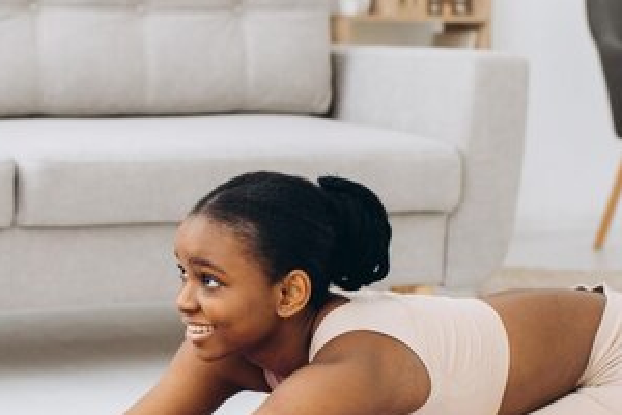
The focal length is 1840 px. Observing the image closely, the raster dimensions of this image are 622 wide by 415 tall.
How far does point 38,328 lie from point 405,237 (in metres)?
0.84

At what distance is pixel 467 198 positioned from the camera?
385 cm

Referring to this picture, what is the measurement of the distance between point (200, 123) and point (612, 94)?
1.65 meters

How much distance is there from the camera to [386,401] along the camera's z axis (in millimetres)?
2084

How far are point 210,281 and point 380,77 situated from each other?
2.16m

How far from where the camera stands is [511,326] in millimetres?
2304

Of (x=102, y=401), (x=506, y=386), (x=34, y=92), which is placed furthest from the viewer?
(x=34, y=92)

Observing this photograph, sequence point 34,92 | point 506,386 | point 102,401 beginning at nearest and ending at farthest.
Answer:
point 506,386 → point 102,401 → point 34,92

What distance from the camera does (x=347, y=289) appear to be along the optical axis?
219 centimetres

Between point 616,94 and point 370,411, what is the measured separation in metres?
3.24

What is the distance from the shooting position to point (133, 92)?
4.05m

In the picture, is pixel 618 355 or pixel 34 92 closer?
pixel 618 355

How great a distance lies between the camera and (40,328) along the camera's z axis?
4001 mm

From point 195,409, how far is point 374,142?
5.35 feet

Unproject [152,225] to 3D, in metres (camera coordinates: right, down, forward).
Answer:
(-0.31, 0.03, 3.57)

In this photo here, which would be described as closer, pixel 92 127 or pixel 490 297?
pixel 490 297

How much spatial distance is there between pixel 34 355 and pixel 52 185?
450 mm

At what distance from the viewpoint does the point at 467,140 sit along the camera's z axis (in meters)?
3.85

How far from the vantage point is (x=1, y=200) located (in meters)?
3.40

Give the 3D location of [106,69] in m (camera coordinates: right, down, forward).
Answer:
(-0.45, -0.30, 4.03)

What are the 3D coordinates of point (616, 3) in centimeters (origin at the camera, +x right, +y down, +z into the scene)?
(88, -59, 542)

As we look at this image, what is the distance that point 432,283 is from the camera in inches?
151

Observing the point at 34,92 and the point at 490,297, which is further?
the point at 34,92
